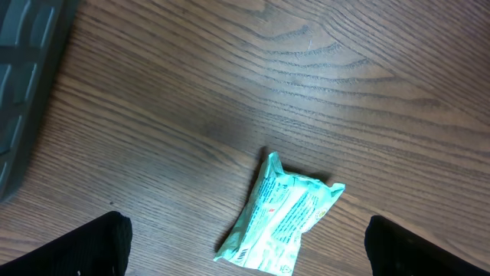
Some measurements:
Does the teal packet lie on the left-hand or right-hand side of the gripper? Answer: Hmm, right.
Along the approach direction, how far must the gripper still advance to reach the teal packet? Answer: 9.8 cm ahead.
